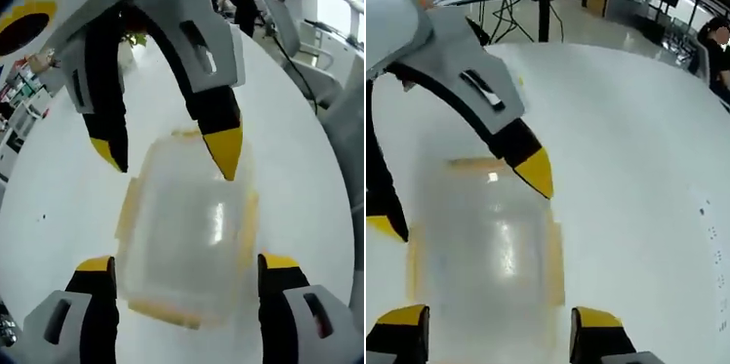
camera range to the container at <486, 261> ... 194 millimeters.
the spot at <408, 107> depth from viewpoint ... 292 millimeters.
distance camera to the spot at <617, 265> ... 212 millimeters.
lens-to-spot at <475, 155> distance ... 254 millimeters.
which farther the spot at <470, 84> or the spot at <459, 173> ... The spot at <459, 173>.
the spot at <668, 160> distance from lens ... 306 millimeters.
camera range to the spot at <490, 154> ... 257 millimeters.
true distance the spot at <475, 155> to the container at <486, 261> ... 136 millimeters.
